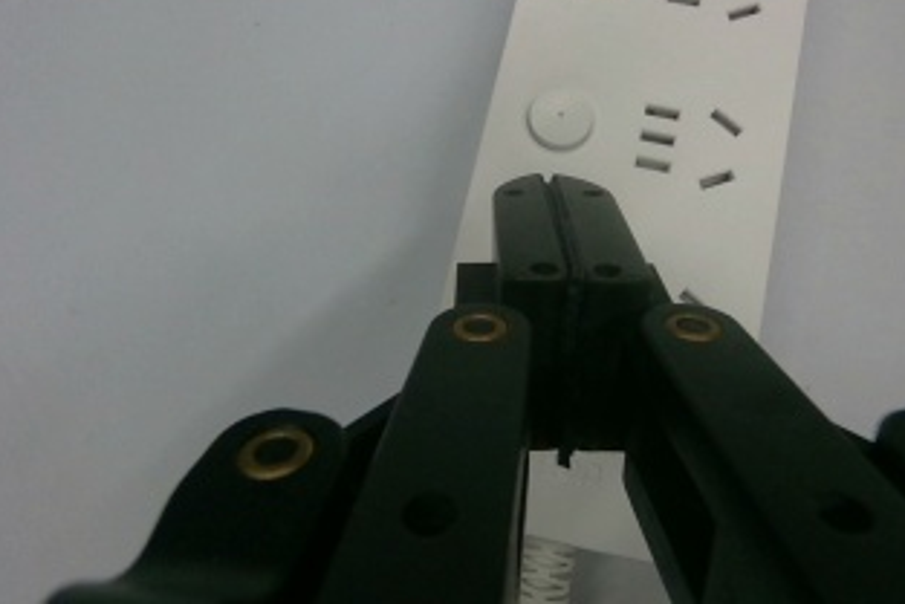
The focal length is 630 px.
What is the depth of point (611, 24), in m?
0.148
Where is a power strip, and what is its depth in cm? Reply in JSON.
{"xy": [640, 105], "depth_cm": 14.3}
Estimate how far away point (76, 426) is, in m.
0.163
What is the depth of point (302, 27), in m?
0.186
